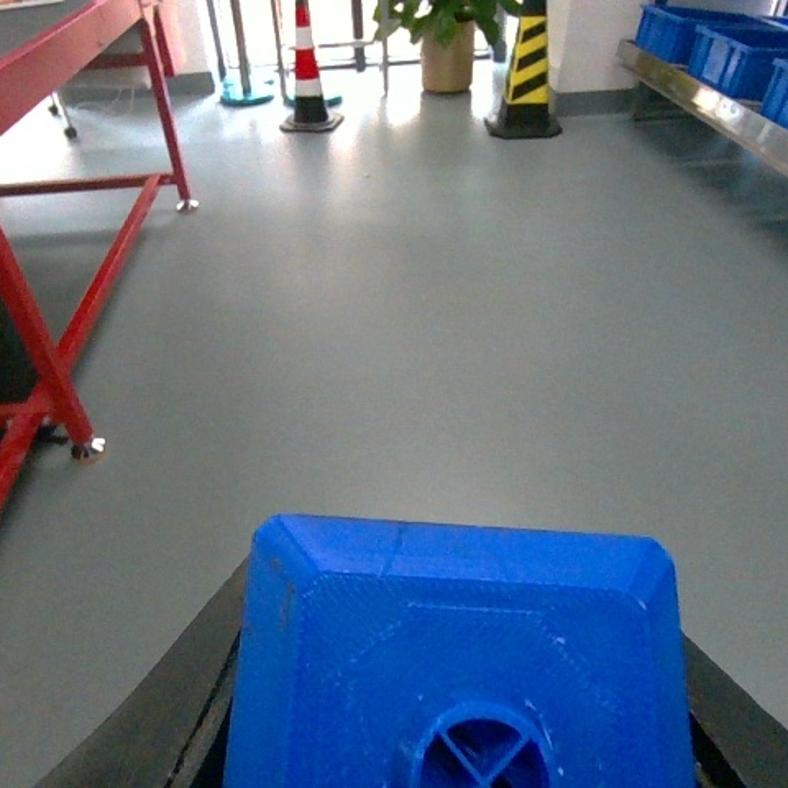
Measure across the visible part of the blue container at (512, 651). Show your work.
Actual size ≈ 4.5 cm
Opposite edges: (240, 651), (682, 651)
Size in the image = 682 - 240 = 442 px
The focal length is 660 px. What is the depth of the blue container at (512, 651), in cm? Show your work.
Distance = focal length * actual size / size in the image = 660 * 4.5 / 442 = 6.7 cm
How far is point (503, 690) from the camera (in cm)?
6.1
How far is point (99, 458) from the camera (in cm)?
155.8
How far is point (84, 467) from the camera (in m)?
1.53
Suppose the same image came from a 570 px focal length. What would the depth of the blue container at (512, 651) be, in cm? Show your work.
Distance = focal length * actual size / size in the image = 570 * 4.5 / 442 = 5.8 cm
